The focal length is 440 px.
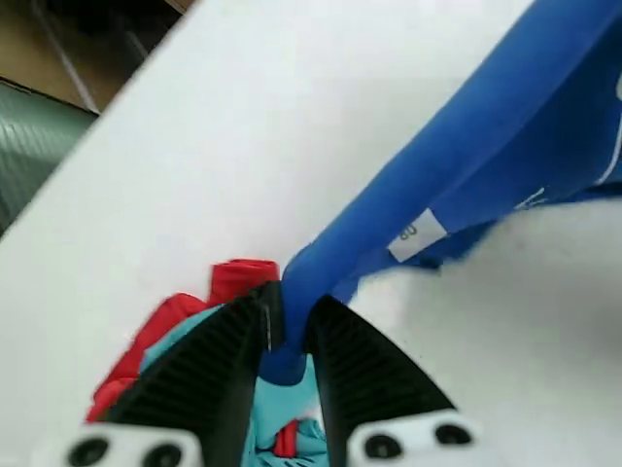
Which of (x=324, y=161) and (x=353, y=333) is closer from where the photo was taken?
(x=353, y=333)

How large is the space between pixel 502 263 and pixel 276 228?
0.177 meters

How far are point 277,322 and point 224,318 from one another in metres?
0.017

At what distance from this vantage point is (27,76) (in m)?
1.017

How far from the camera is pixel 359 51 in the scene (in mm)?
353

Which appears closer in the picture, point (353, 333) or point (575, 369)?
point (353, 333)

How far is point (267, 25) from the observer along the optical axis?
0.389m

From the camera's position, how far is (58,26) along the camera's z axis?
1312mm

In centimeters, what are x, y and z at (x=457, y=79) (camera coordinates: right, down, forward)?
(10.7, -11.2, 32.1)

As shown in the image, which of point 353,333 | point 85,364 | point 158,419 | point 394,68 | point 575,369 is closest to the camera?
point 158,419

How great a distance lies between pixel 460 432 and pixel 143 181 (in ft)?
1.370

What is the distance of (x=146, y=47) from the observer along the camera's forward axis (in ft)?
4.816

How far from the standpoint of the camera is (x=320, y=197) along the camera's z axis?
0.358 meters

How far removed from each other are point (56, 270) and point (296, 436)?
321 millimetres

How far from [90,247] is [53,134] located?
66.7 cm

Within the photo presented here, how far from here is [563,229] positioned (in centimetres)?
28.7

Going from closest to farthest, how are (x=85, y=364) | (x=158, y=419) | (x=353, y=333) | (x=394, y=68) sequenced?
(x=158, y=419) → (x=353, y=333) → (x=394, y=68) → (x=85, y=364)

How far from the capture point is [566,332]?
28.1 cm

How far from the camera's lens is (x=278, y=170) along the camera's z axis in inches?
14.79

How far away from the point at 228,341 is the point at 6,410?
0.535 meters

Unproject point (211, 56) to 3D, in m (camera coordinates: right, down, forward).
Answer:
(-0.092, -0.165, 0.412)

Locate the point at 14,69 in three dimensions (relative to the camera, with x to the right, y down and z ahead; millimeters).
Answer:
(-670, -371, 992)

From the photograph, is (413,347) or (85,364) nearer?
(413,347)
